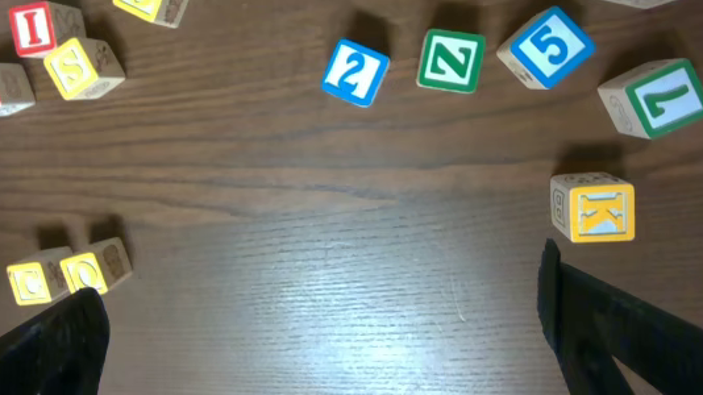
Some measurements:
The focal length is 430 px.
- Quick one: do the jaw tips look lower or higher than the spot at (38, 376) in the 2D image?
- Higher.
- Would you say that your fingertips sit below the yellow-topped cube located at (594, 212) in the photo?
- Yes.
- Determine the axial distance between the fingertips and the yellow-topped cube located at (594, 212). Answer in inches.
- 4.6 inches.
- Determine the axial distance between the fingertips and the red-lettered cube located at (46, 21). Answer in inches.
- 7.9 inches.
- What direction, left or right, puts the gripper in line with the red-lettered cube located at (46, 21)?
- Left.
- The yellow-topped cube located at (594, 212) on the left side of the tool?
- No.
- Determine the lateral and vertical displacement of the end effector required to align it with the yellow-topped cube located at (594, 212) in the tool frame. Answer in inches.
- Right: 5.8 inches, then down: 1.9 inches.
